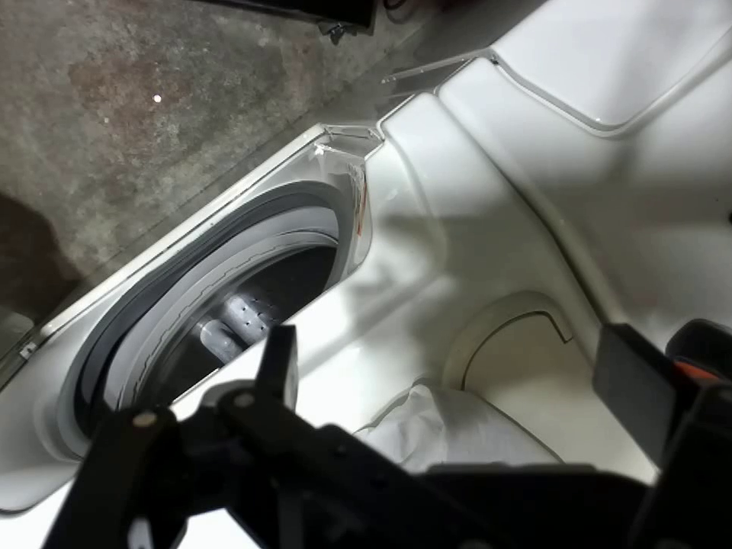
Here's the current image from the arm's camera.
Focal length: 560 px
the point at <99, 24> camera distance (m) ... 1.151
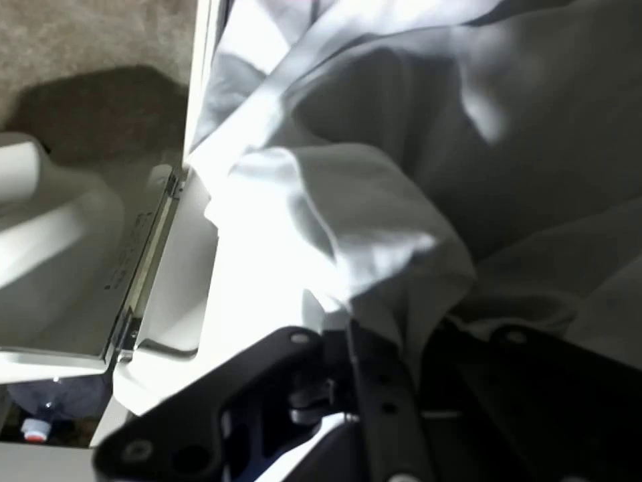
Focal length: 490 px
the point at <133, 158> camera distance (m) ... 1.295
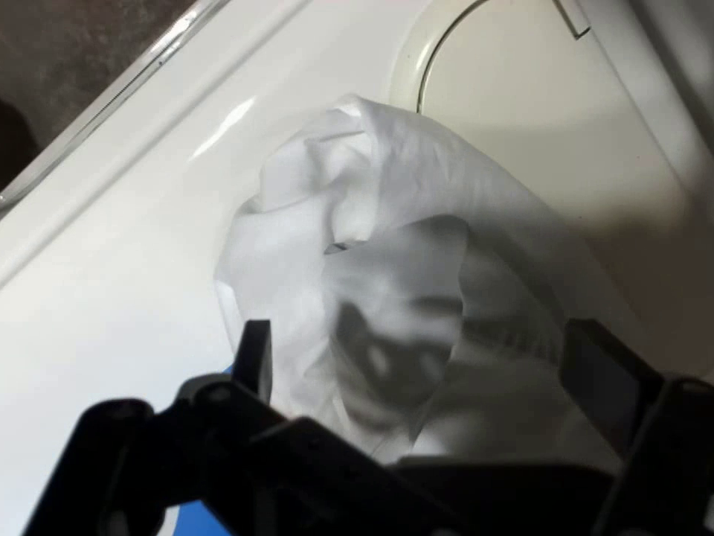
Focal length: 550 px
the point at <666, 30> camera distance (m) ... 0.348
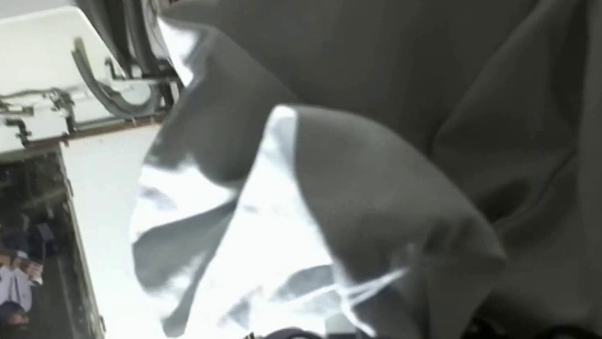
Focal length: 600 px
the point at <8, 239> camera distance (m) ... 1.743
